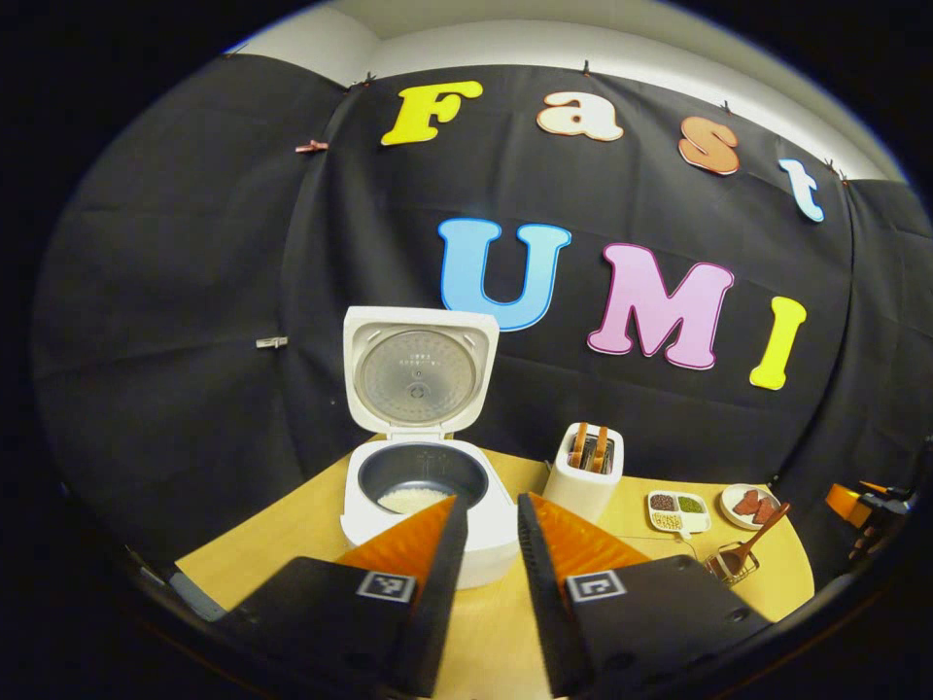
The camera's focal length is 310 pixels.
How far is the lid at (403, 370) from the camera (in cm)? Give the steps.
Real size ≈ 24.4 cm
Edge pixels: (344, 368), (490, 374)
Size in the image = √((490 − 344)² + (374 − 368)²) = 146 px
Distance = focal length × real size / size in the image = 310 × 24.4 / 146 = 51.8 cm
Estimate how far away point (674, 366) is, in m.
0.635
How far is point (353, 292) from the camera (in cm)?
79.2
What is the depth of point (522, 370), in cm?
75.8
